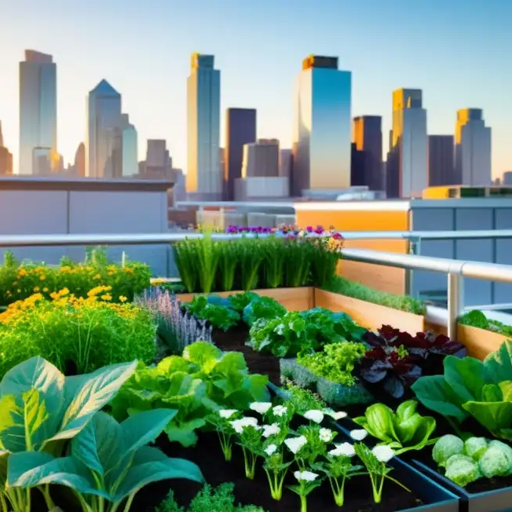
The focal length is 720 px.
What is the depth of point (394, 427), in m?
1.776
